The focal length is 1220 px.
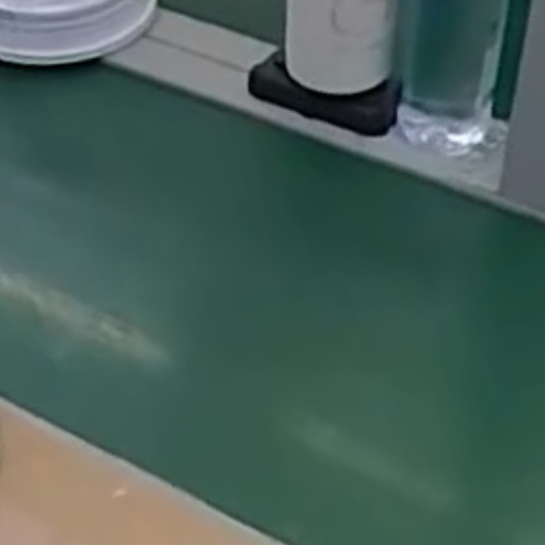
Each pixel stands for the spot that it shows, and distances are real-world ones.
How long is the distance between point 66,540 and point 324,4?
1.251ft

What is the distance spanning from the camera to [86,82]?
88.9 centimetres

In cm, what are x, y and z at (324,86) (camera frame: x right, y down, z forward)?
(3.5, -12.5, 82.0)

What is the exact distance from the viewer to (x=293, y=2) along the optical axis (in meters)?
0.778

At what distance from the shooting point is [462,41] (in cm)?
79.0

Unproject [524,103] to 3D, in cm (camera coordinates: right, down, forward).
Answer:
(15.9, -10.7, 77.3)

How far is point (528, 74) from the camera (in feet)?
2.462

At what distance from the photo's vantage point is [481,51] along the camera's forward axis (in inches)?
30.75

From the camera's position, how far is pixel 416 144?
811 millimetres

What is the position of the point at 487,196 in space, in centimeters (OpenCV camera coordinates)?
(13.7, -4.8, 77.8)

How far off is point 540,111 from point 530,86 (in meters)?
0.025

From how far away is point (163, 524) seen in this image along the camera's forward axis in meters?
0.569

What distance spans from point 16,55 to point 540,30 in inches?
15.01

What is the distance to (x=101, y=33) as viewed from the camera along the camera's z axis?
87.7 cm

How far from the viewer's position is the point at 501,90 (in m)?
0.795

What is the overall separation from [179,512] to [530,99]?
360mm

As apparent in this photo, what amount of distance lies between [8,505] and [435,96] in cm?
40.5
